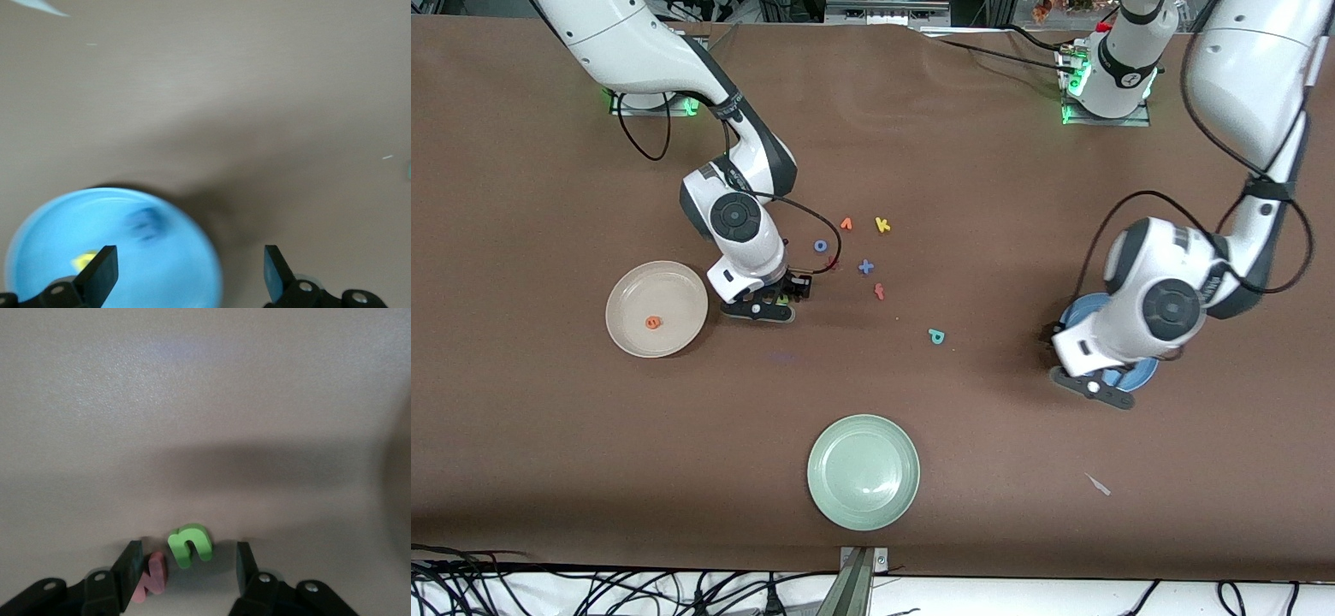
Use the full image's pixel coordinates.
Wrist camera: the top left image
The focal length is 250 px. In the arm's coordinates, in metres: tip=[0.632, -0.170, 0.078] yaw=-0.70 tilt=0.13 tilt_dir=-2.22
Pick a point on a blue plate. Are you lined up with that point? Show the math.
Blue plate: at (180, 270)
Spot straight below the gripper: (196, 200)
Offset right in the picture ≈ -0.018 m
Offset up in the picture ≈ -0.072 m
Picture right, in the arm's axes = (cos(yaw), sin(yaw)) = (cos(-0.70), sin(-0.70)) = (0.765, -0.644)
Picture up, in the arm's axes = (-sin(yaw), cos(yaw)) = (0.644, 0.765)
Move = offset right · picture right + offset up · picture up = -0.018 · (0.765, -0.644) + (-0.072) · (0.644, 0.765) = (-0.060, -0.043) m
New position = tip + move = (0.632, -0.170) + (-0.060, -0.043) = (0.572, -0.213) m
Length of the move = √((-0.060)² + (-0.043)²) = 0.074 m
Lined up (within 0.02 m)? 0.074 ≥ 0.02, so no
